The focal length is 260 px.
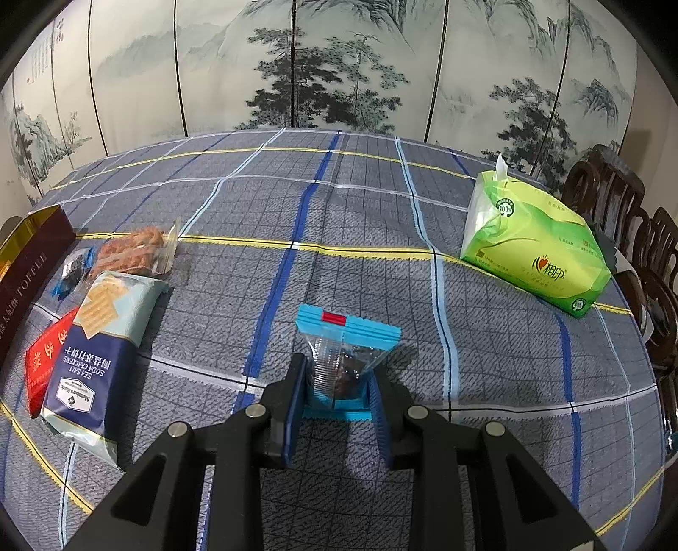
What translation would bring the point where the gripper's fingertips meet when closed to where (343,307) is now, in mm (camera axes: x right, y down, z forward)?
(4, -28, 24)

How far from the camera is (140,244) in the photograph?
0.513 feet

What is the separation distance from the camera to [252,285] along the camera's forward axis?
0.16m

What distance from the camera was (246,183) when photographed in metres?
0.25

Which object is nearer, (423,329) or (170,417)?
(170,417)

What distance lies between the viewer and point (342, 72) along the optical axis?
0.62 meters

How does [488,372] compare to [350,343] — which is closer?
[350,343]

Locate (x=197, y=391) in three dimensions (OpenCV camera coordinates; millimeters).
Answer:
(-70, 50, 114)

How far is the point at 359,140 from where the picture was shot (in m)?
0.37

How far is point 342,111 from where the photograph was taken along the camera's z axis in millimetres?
739

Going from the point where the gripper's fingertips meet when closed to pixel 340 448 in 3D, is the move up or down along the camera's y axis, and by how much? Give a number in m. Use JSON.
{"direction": "down", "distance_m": 0.032}

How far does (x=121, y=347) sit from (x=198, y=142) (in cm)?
43.7

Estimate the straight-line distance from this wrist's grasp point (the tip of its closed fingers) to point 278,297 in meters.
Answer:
0.06

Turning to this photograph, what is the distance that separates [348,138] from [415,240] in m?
0.28

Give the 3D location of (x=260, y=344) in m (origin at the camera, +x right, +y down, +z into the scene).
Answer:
(-0.039, 0.027, 0.134)

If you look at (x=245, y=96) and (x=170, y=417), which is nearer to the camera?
(x=170, y=417)

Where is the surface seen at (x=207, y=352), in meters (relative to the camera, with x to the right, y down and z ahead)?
(-0.069, 0.032, 0.129)

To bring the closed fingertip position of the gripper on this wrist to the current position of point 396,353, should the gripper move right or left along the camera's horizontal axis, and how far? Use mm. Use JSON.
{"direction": "right", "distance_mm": 32}

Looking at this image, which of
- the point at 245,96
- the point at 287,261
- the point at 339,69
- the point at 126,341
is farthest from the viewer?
the point at 245,96

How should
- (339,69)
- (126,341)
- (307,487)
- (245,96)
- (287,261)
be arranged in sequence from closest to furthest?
1. (307,487)
2. (126,341)
3. (287,261)
4. (339,69)
5. (245,96)

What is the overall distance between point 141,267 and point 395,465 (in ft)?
0.62

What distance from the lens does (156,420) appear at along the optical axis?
0.327 feet

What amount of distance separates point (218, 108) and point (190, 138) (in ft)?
1.72

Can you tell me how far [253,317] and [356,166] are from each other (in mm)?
236

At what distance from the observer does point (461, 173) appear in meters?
0.32

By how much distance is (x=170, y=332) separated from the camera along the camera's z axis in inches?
5.29

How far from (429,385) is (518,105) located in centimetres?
108.5
